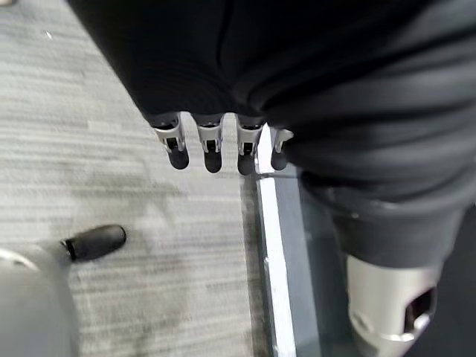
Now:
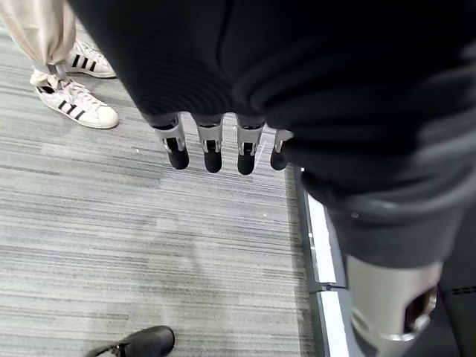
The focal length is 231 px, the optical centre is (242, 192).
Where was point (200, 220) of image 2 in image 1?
[140, 123]
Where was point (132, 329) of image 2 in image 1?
[79, 229]
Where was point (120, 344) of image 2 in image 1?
[67, 241]
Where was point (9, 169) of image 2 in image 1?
out of view
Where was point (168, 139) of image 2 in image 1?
on the gripper
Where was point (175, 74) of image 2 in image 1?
on the gripper
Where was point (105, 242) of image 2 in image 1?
[29, 146]
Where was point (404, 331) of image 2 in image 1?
on the gripper
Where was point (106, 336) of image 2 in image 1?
[52, 237]
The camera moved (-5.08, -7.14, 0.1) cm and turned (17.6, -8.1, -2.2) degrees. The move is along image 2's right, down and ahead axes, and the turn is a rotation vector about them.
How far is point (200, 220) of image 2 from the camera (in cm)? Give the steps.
Match in image 1: (140, 123)
Lens distortion: small
Without the rotation = (140, 123) rotated by (-17.6, 8.1, 2.2) degrees = (182, 195)
Disparity in y = 195 - 220 = -25 px
Pixels from centre = 195 - 192 = 3 px
Depth = (focal length * move down - pixels from centre * move ahead) / disparity = (231 * (-7.14) - 3 * 0.1) / (-25) = (-1649.34 - 0.3) / (-25) = -1649.64 / (-25) = 66.0 cm
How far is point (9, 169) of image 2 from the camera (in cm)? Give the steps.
Match in image 1: out of view, so can't triangulate
Estimated depth ≈ 59.2 cm
